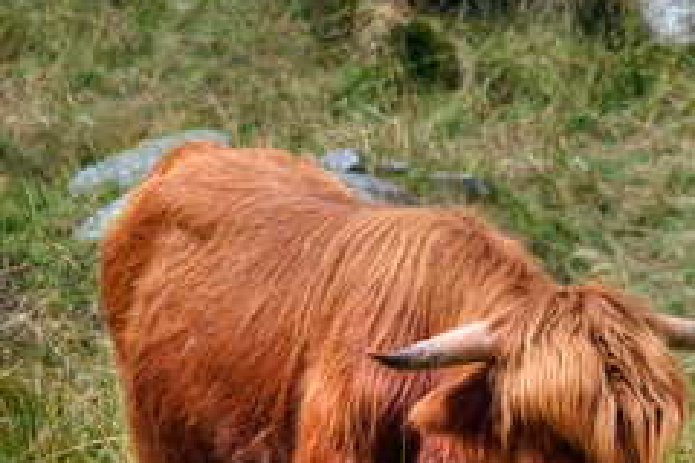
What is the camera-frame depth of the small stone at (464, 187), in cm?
1449.2
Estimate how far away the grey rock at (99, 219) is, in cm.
1242.2
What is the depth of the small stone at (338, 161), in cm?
1409.4
